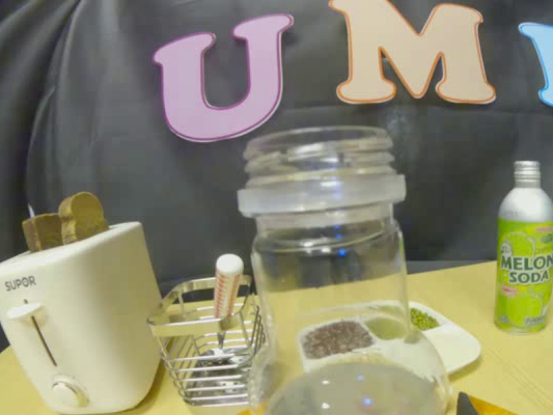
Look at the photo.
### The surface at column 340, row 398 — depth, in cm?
7.1 centimeters

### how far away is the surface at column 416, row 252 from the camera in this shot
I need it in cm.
64.3 centimeters

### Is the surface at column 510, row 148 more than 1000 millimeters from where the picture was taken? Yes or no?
no

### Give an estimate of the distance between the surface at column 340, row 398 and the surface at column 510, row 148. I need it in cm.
74.6 centimeters

